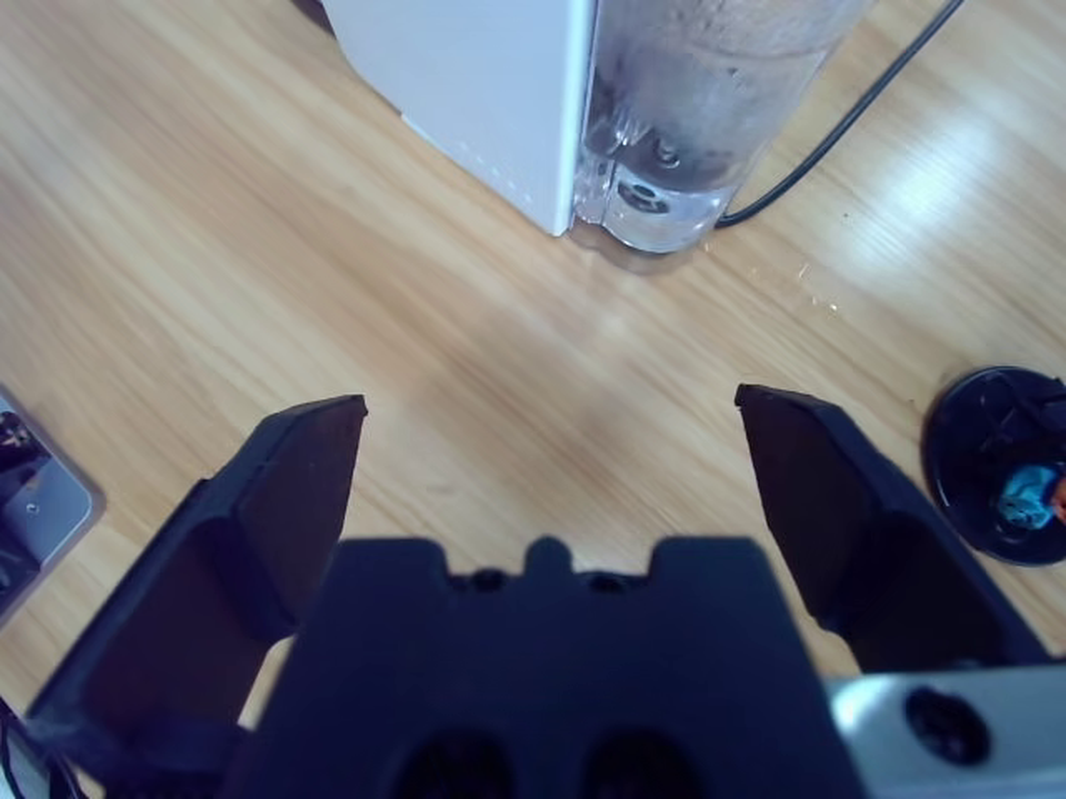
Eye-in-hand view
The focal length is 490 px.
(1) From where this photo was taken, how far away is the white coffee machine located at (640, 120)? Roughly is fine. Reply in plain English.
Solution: It's roughly 7 inches from the lens.
